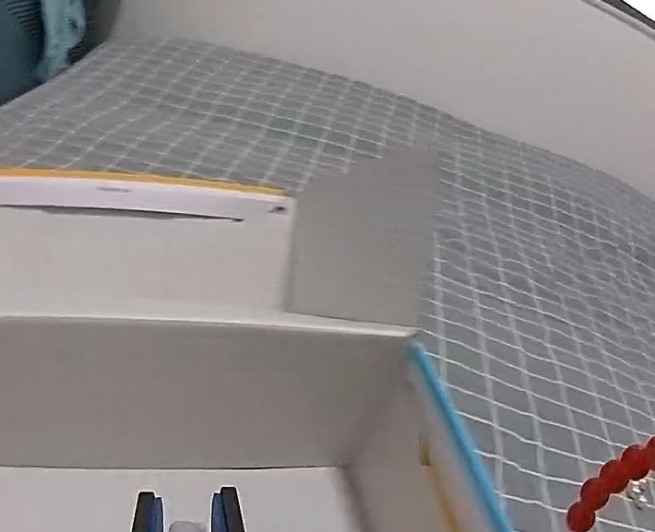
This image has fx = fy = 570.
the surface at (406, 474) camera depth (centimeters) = 31
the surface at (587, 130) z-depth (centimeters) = 121
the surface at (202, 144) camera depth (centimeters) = 86
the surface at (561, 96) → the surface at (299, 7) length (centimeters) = 60
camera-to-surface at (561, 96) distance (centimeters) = 119
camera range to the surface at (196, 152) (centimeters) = 83
